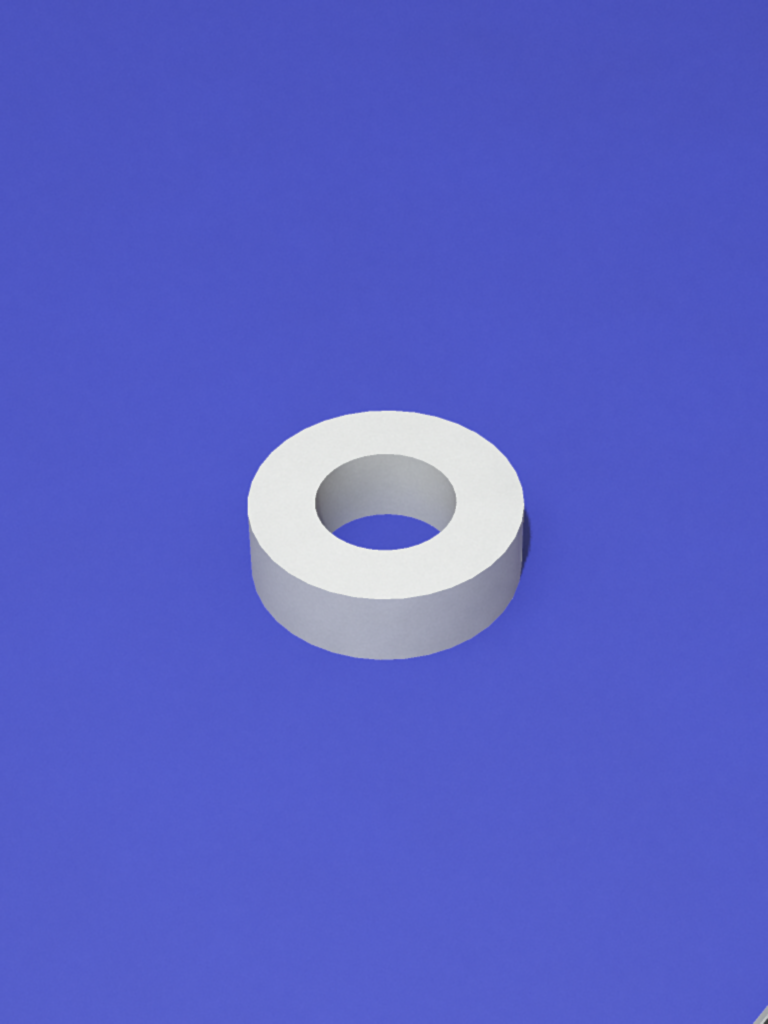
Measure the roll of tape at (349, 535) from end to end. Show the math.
True size ≈ 6.1 cm
Endpoints: (249, 535), (522, 535)
Apparent size = 522 - 249 = 273 px
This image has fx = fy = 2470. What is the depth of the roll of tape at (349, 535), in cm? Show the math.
Depth = focal length * true size / apparent size = 2470 * 6.1 / 273 = 55.2 cm
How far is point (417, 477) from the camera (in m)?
0.570
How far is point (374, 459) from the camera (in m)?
0.568
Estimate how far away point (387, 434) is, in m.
0.572
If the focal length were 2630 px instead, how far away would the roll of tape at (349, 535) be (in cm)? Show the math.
Depth = focal length * true size / apparent size = 2630 * 6.1 / 273 = 58.8 cm
